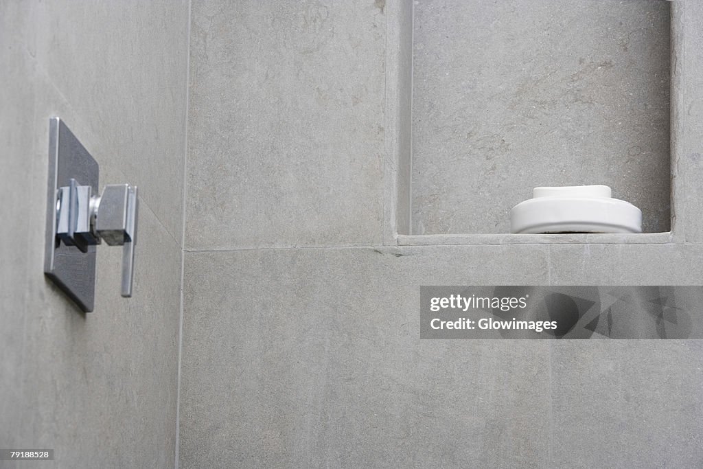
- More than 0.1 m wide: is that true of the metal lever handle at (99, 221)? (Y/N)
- N
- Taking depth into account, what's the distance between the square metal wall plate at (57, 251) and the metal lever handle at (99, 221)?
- 0.05 m
